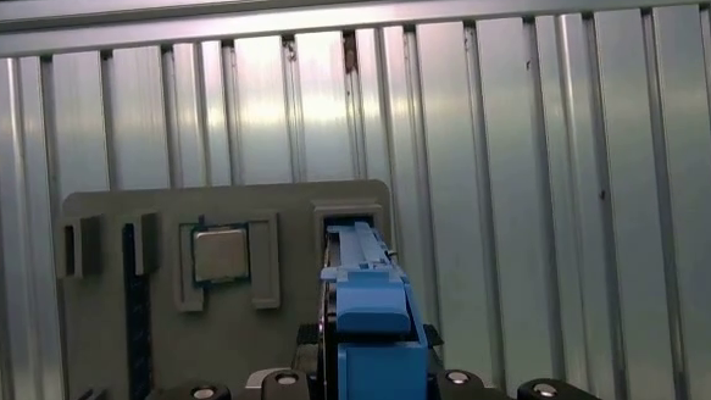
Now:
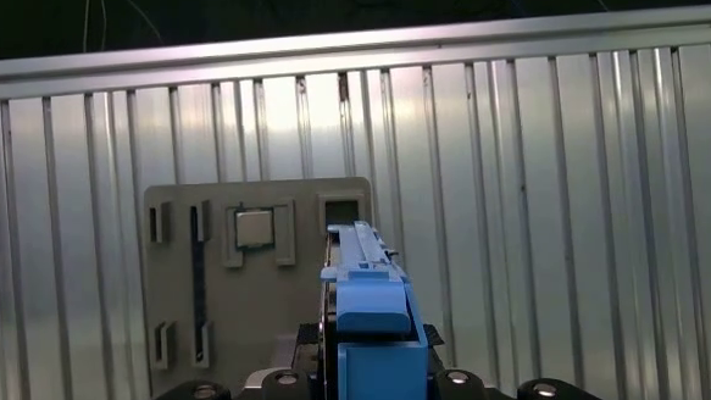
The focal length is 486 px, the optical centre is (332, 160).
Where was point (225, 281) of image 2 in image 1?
[179, 331]
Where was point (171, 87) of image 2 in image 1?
[103, 51]
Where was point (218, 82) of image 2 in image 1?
[171, 44]
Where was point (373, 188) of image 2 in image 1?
[394, 198]
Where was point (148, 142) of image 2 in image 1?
[70, 134]
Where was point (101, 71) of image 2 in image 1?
[5, 30]
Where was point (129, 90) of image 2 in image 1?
[44, 56]
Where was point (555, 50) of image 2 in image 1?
[652, 0]
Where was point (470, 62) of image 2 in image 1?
[530, 17]
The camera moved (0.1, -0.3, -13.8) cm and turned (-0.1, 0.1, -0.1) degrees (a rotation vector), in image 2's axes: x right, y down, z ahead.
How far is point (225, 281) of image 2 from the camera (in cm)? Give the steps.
Match in image 1: (179, 331)
Lens distortion: small
Without the rotation = (179, 331) rotated by (0.1, -0.1, 0.1) degrees = (178, 330)
Disparity in y = 330 - 281 = 49 px
Pixels from centre = 330 - 160 = 170 px
Depth = (focal length * move down - pixels from centre * move ahead) / disparity = (486 * (-0.3) - 170 * (-13.8)) / 49 = (-145.8 - (-2346)) / 49 = 2200.2 / 49 = 44.9 cm
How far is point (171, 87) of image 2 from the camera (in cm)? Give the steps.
Match in image 1: (103, 51)
Lens distortion: small
Without the rotation = (103, 51) rotated by (0.1, -0.1, 0.1) degrees = (102, 50)
Disparity in x = 102 - 171 = -69 px
Pixels from centre = 102 - 332 = -230 px
Depth = (focal length * move right - pixels from centre * move ahead) / disparity = (486 * 0.1 - (-230) * (-13.8)) / (-69) = (48.6 - 3174) / (-69) = -3125.4 / (-69) = 45.3 cm
